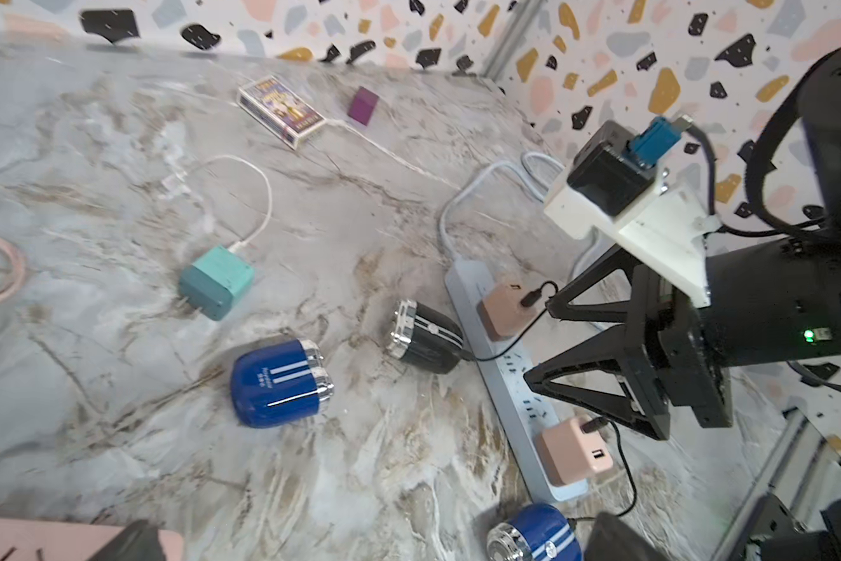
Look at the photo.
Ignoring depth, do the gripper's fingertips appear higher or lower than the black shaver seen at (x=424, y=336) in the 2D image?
lower

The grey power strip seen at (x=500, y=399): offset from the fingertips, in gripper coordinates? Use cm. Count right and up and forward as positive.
[+11.7, -17.1, +24.9]

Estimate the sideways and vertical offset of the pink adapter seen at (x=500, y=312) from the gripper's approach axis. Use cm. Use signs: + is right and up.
[+11.8, -10.4]

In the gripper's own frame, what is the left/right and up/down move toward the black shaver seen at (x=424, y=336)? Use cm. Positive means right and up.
[+4.4, -11.1]

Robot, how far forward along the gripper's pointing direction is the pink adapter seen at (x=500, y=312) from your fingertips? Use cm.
28.4

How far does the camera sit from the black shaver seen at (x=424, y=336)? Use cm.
37.3

